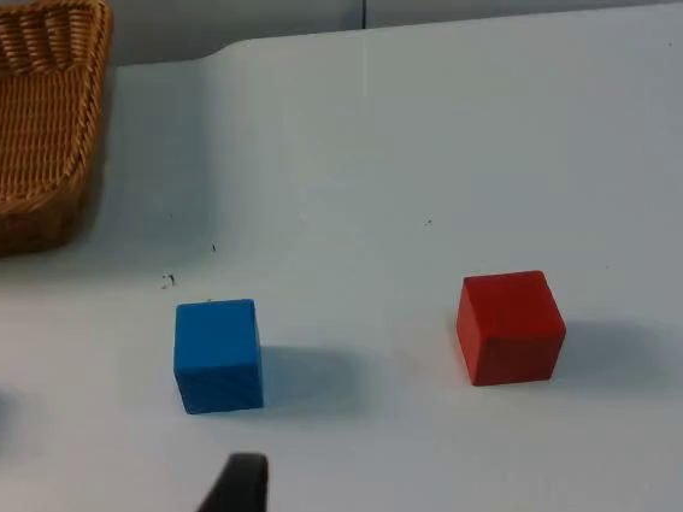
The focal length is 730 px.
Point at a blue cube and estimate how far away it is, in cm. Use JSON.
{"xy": [217, 355], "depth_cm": 43.5}
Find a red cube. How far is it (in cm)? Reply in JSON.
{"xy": [508, 325], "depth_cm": 43.2}
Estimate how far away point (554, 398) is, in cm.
46.0
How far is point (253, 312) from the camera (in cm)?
45.8
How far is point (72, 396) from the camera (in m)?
0.482
